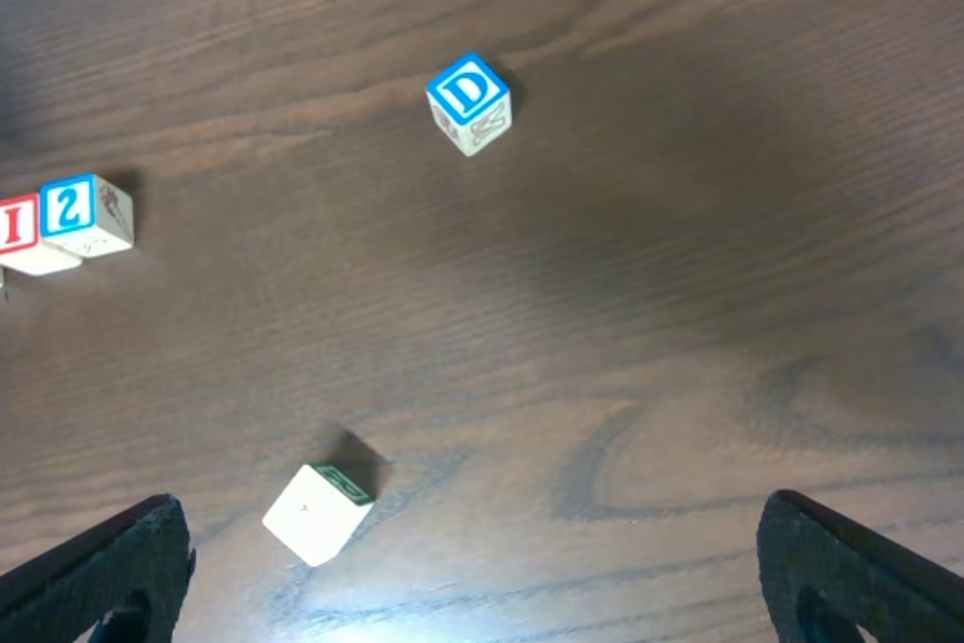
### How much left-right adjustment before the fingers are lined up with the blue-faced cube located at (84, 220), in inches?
7.3 inches to the left, more or less.

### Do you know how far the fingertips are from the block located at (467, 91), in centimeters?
The fingertips are 23.2 centimeters from the block located at (467, 91).

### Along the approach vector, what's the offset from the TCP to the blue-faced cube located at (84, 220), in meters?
Close to 0.206 meters.

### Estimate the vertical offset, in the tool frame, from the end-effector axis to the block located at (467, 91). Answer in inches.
The up/down offset of the block located at (467, 91) from the tool axis, in the gripper's frame, is 2.2 inches up.

